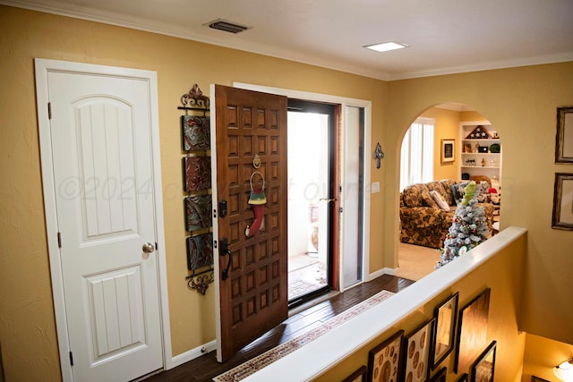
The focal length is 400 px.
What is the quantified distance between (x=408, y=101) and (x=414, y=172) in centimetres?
336

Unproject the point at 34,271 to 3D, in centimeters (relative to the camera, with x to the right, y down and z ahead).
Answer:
(-145, 46, 227)

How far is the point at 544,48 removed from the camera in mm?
3418

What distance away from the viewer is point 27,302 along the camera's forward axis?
2254 mm

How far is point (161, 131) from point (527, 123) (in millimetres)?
3423

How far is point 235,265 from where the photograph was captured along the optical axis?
10.0 feet

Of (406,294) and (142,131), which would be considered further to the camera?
(142,131)

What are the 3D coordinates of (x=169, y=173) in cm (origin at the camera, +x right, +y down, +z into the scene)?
(-83, -13, 280)

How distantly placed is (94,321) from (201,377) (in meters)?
0.85

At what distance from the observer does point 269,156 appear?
10.8 feet

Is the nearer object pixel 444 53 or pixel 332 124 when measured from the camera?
pixel 444 53

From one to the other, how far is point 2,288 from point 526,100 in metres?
4.47

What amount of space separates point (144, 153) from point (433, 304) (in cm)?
203

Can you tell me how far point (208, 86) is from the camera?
297 centimetres

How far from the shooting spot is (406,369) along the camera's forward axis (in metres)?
1.99

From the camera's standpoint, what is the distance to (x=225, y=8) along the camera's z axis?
233 cm

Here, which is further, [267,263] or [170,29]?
[267,263]

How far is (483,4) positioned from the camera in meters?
2.28

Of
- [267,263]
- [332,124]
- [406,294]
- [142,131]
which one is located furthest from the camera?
[332,124]

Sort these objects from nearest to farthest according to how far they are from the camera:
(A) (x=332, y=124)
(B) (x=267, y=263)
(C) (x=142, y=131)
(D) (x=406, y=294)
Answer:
1. (D) (x=406, y=294)
2. (C) (x=142, y=131)
3. (B) (x=267, y=263)
4. (A) (x=332, y=124)

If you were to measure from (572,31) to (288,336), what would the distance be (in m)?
3.22

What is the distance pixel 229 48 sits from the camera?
3.10 meters

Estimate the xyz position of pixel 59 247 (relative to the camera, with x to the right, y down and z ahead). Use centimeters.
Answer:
(-135, 34, 235)
